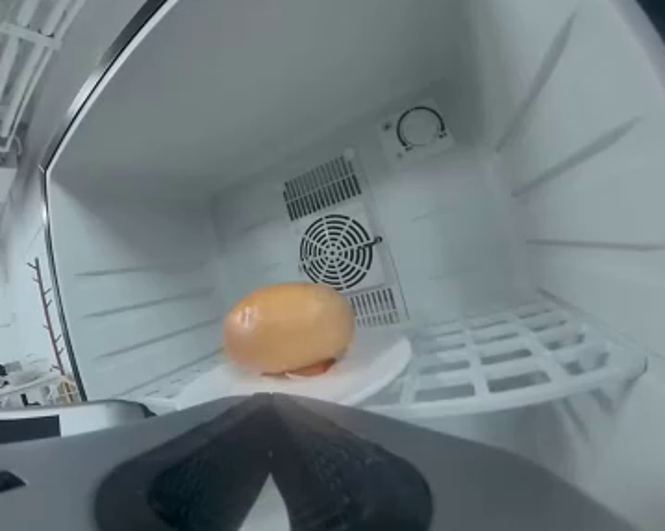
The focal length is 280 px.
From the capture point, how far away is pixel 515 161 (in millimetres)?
189

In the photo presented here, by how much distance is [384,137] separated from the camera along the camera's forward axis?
27.4cm

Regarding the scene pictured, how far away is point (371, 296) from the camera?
29.6 cm

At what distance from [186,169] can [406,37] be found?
253mm

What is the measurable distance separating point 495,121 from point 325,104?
0.15 meters

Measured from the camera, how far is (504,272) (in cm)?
24.9

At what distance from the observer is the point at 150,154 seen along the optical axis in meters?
0.22

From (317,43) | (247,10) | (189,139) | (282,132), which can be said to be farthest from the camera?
(282,132)

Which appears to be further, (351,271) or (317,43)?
(351,271)

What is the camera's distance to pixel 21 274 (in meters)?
1.76

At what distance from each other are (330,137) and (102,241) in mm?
267

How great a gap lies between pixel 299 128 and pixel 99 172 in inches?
8.39

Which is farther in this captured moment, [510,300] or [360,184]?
[360,184]

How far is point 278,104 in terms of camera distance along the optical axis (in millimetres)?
222

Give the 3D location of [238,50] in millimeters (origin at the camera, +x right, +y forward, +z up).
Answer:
(-57, 149, 143)

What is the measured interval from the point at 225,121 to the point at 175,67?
7.9cm

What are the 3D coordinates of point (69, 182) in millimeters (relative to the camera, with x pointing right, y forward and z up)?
(-254, 193, 83)

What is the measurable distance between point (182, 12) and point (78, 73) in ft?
7.20

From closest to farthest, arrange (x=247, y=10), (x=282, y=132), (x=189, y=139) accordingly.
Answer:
(x=247, y=10) < (x=189, y=139) < (x=282, y=132)

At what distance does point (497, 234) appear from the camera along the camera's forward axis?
0.25m

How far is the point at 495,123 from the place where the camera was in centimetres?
19.4

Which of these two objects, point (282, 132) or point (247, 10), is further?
point (282, 132)

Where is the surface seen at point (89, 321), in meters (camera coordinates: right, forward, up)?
(-0.217, 0.193, -0.054)
